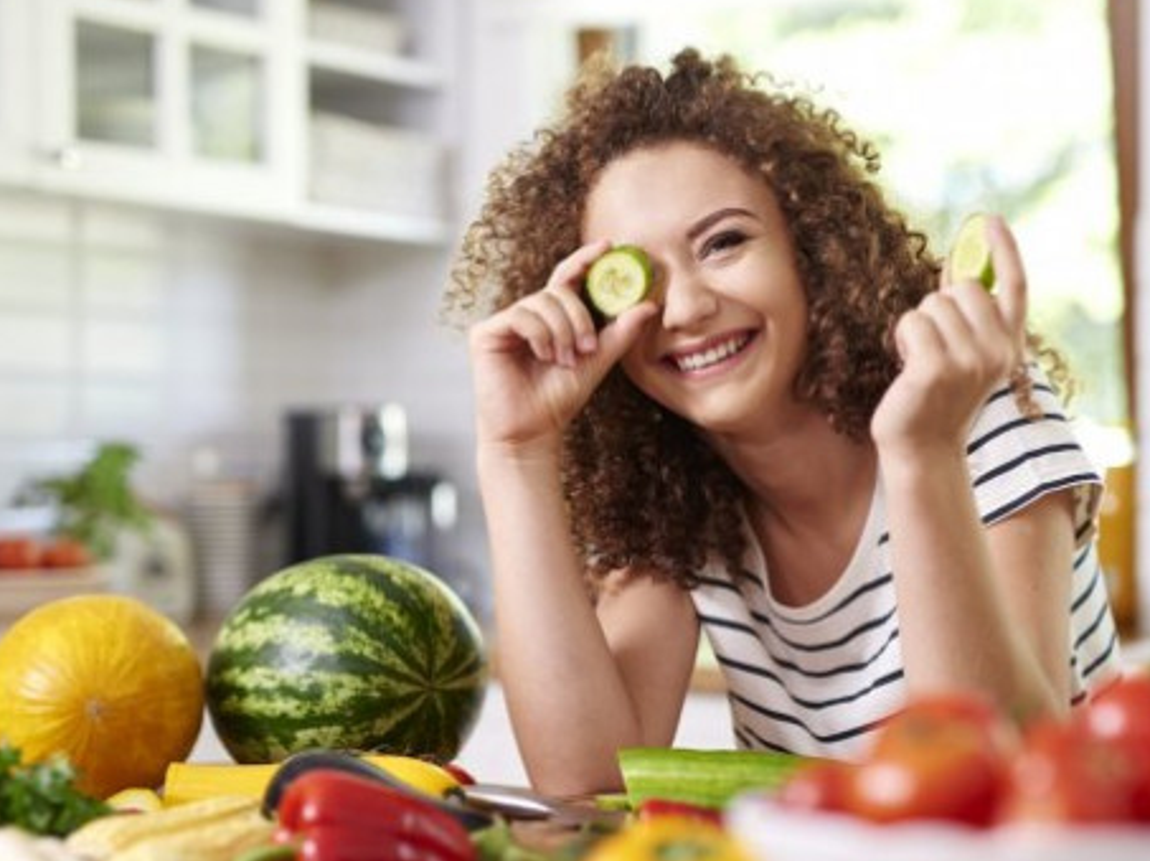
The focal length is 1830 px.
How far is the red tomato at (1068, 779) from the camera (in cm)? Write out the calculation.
Edges: (1007, 774), (1139, 774)
Actual size ≈ 4.8 cm
Apparent size = 1139 − 1007 = 132 px
Distance from the camera = focal length × actual size ÷ apparent size = 1830 × 4.8 ÷ 132 = 66.5 cm
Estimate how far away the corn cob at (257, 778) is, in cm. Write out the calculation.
Edges: (159, 789), (459, 776)
Actual size ≈ 24.2 cm
Apparent size = √((459 − 159)² + (789 − 776)²) = 300 px
Distance from the camera = focal length × actual size ÷ apparent size = 1830 × 24.2 ÷ 300 = 147.6 cm
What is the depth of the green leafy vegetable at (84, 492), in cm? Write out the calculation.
Edges: (18, 501), (133, 442)
Actual size ≈ 24.5 cm
Apparent size = √((133 − 18)² + (501 − 442)²) = 129 px
Distance from the camera = focal length × actual size ÷ apparent size = 1830 × 24.5 ÷ 129 = 347.6 cm
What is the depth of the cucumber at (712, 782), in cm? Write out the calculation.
Edges: (617, 759), (806, 764)
Actual size ≈ 13.9 cm
Apparent size = √((806 − 617)² + (764 − 759)²) = 189 px
Distance from the camera = focal length × actual size ÷ apparent size = 1830 × 13.9 ÷ 189 = 134.6 cm
